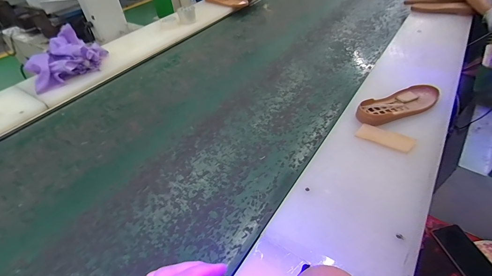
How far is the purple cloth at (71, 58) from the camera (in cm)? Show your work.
Edges: (38, 94), (92, 43)
Real size ≈ 28.4 cm
Apparent size = sqrt((92 - 38)^2 + (94 - 43)^2) = 74 px
Focal length ≈ 270 px
Depth = focal length * real size / apparent size = 270 * 28.4 / 74 = 103.6 cm
